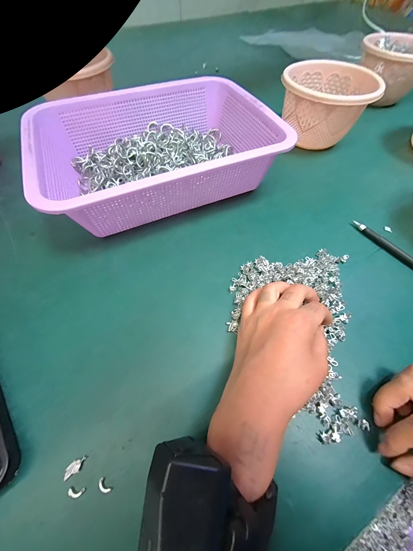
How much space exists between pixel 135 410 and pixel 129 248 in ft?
0.57

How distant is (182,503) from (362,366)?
191 mm

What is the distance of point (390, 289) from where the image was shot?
242mm

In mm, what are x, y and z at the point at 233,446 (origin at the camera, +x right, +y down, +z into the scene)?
(16, 101, 122)

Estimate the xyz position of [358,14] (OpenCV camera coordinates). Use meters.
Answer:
(0.676, -1.163, 0.920)

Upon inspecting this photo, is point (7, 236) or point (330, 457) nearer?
point (330, 457)

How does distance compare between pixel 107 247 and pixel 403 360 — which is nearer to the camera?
pixel 403 360

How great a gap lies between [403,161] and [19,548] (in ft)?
2.12

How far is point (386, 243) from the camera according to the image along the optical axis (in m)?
0.26

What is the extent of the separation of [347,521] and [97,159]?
470mm

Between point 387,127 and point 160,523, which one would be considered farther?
point 387,127

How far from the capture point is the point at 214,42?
0.65 metres

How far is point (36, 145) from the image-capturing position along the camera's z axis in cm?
24.0

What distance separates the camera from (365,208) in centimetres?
29.9

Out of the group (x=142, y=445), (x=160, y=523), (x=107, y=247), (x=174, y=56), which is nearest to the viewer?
(x=160, y=523)

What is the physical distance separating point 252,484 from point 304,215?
0.973 feet

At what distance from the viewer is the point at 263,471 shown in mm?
115

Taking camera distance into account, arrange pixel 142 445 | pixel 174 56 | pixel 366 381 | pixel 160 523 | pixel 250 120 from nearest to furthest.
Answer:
pixel 160 523, pixel 142 445, pixel 366 381, pixel 250 120, pixel 174 56

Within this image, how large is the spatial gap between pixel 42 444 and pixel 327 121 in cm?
50.9

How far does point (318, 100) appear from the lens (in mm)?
290

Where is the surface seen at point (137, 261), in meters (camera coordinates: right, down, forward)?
(-0.084, -0.017, 0.253)

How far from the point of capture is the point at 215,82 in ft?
1.05

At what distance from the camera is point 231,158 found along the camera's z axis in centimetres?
21.7
